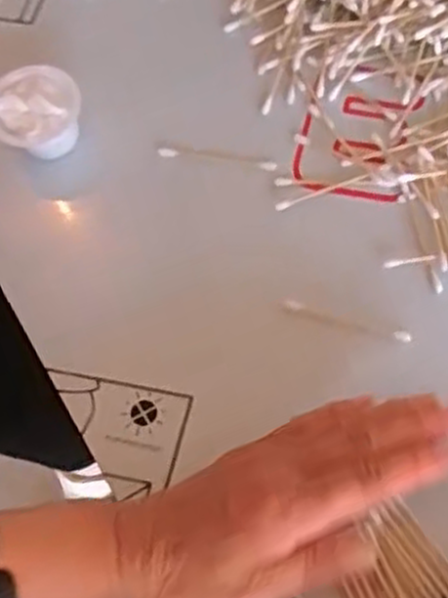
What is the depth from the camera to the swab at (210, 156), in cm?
45.2
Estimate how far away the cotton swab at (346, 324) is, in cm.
41.3
